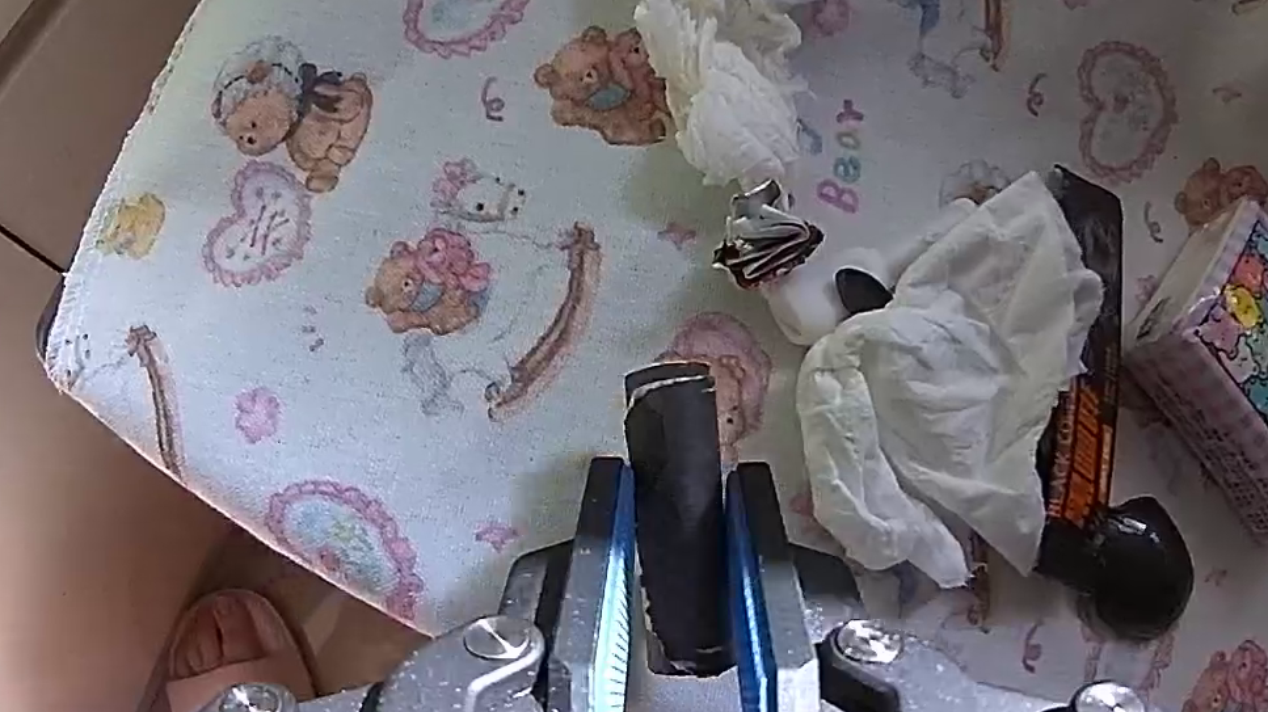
Which of the tissue pack or the wrapper survives longer if the picture is cropped downward from its top?
a. the tissue pack
b. the wrapper

b. the wrapper

Looking from the bottom of the picture upward, is the wrapper seen earlier than the crumpled white tissue?
a. no
b. yes

b. yes

Drag the tissue pack horizontally toward the nearest side edge of the frame. Which of its sides is at the back, left or right?
a. right
b. left

b. left

If the image were flipped top to bottom before planning, on which side, left or right, would the crumpled white tissue appear?
a. left
b. right

b. right

Going sideways from the left border of the picture to the wrapper, would the path cross the tissue pack's horizontal position?
a. no
b. yes

a. no

If the crumpled white tissue were shoved to the left across the picture, would it head toward the middle or the edge?
a. the middle
b. the edge

a. the middle

